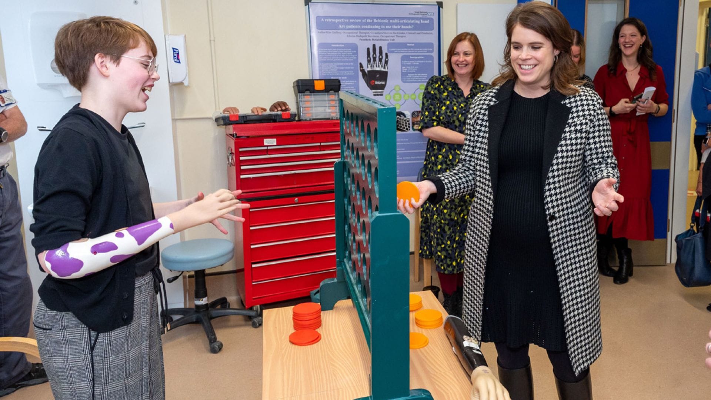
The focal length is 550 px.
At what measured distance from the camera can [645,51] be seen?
3.81m

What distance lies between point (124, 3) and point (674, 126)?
3877mm

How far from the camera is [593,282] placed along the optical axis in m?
1.72

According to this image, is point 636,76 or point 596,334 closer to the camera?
point 596,334

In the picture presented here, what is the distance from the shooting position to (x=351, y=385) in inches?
49.3

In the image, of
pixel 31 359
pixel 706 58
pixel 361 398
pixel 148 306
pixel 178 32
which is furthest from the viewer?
pixel 706 58

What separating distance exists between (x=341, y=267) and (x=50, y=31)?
96.1 inches

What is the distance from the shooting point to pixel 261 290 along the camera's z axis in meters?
3.43

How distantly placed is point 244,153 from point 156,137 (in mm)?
584

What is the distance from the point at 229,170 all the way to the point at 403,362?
2.74 meters

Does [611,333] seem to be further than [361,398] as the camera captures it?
Yes

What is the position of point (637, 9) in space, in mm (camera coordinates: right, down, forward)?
(2054, -1389, 3969)

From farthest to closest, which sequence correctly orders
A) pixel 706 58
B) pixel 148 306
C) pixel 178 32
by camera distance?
pixel 706 58 > pixel 178 32 > pixel 148 306

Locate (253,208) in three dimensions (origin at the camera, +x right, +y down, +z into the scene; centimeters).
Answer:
(-62, 5, 333)

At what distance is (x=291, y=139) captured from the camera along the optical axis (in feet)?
11.0

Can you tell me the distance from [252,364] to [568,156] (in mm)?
1978

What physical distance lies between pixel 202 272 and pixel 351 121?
209cm

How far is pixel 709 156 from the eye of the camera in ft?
10.4

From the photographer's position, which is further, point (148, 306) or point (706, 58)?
point (706, 58)

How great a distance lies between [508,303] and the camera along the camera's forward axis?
1.76 meters

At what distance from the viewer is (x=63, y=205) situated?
1.17 m

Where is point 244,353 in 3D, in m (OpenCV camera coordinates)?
(-0.61, 0.84, 2.99)

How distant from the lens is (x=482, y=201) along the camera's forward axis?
1785 millimetres
